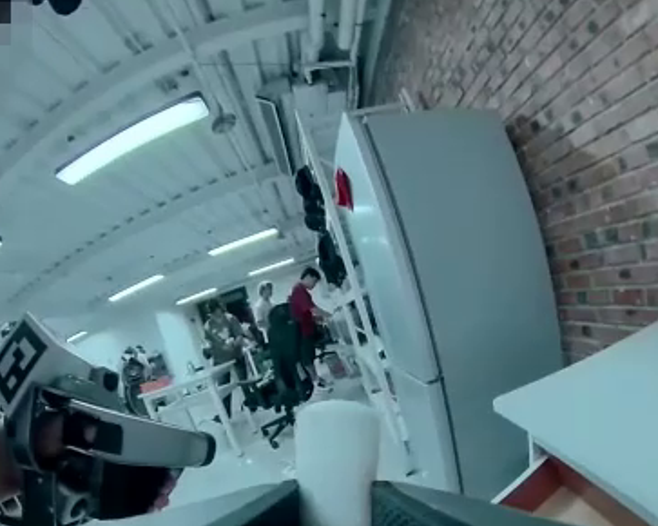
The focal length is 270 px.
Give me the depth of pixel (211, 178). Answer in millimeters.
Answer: 3416 mm.
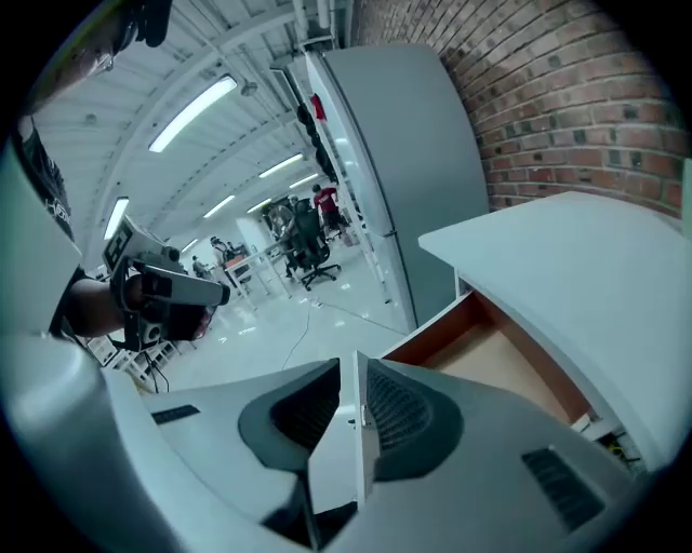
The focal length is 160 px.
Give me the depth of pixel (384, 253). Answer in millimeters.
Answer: 779 mm.
